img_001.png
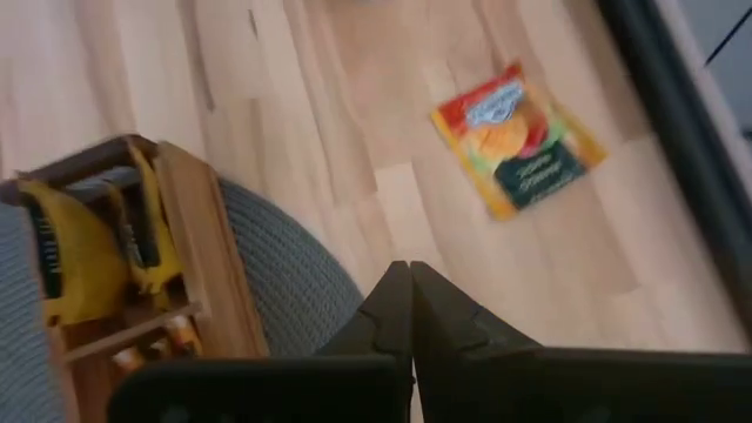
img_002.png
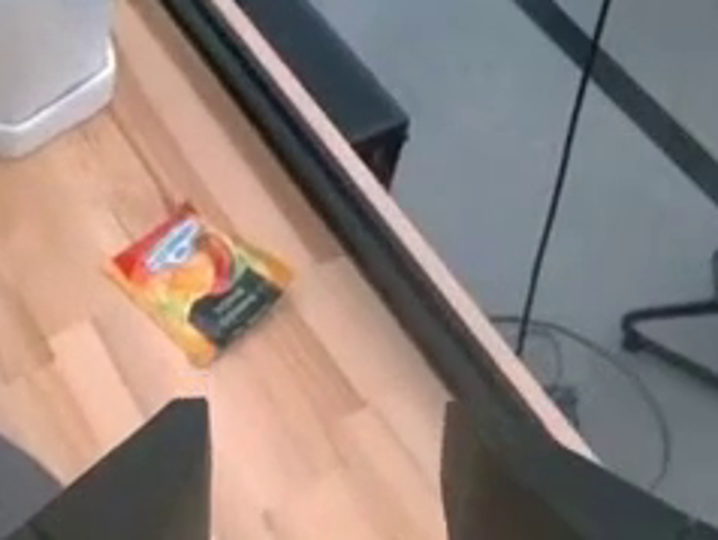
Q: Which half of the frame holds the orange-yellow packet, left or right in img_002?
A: Left
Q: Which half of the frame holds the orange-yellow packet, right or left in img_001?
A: Right
